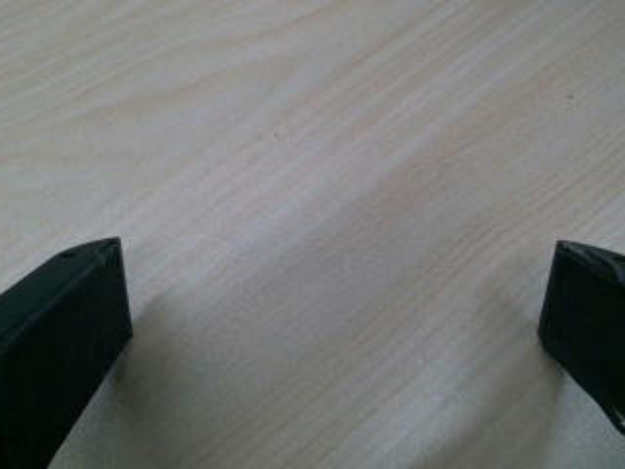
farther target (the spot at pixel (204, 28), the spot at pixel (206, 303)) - The spot at pixel (204, 28)
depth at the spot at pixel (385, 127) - 12.4 centimeters
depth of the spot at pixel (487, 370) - 9.6 centimeters
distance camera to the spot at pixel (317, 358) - 9.6 centimeters
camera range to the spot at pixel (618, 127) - 12.6 centimeters
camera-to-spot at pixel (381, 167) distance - 11.8 centimeters
